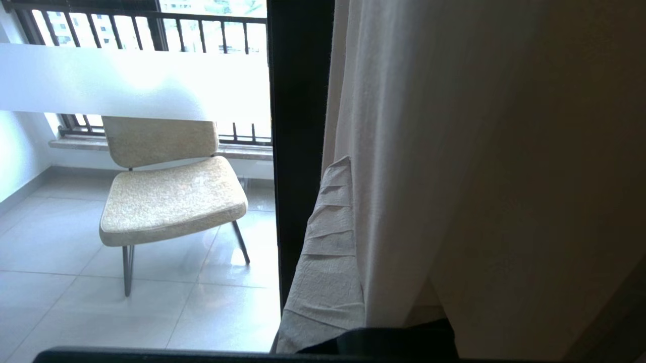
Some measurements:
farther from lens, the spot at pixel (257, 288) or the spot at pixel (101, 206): The spot at pixel (101, 206).
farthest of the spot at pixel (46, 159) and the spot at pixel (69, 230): The spot at pixel (46, 159).
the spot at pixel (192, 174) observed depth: 5 ft.
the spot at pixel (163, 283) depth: 5 ft.
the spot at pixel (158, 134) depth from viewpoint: 5 ft.
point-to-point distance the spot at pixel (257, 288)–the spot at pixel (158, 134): 3 ft.
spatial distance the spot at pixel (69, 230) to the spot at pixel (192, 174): 3 ft.
